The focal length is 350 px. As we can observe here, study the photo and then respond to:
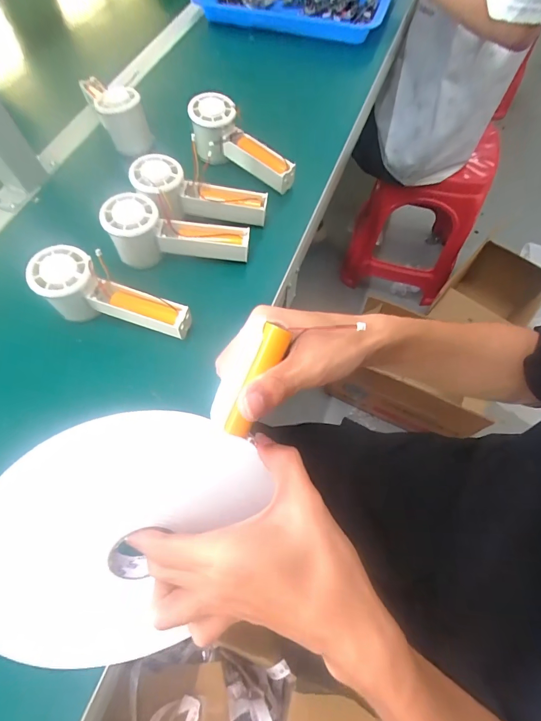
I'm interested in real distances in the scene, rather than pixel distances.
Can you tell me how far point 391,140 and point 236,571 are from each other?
915 millimetres

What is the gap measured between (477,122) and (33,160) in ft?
2.668

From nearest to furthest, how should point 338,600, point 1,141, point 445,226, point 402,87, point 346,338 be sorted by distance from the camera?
point 338,600
point 346,338
point 1,141
point 402,87
point 445,226

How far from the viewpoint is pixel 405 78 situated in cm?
71.6

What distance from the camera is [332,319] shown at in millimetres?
250

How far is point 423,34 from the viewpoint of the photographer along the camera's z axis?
0.647 metres

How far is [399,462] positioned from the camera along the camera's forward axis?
38.5cm

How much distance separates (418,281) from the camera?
45.96 inches

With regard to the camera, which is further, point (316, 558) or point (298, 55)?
point (298, 55)

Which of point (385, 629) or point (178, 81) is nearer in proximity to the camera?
point (385, 629)

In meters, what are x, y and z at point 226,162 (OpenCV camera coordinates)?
(-0.059, -0.262, 0.466)

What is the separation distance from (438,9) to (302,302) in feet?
2.614

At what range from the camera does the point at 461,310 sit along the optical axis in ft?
3.226

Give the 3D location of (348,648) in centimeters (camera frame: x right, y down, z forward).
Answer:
(4.0, 14.6, 17.9)

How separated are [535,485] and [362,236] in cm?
92.4

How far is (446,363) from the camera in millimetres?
302

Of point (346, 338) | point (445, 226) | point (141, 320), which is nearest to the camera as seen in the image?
point (346, 338)

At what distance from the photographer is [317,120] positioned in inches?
31.29

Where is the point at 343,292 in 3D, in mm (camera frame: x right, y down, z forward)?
(262, -246, 1270)

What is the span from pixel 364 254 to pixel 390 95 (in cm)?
45.6

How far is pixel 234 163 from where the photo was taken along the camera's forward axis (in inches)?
18.01

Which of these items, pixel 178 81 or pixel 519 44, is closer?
pixel 519 44

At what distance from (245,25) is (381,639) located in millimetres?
836
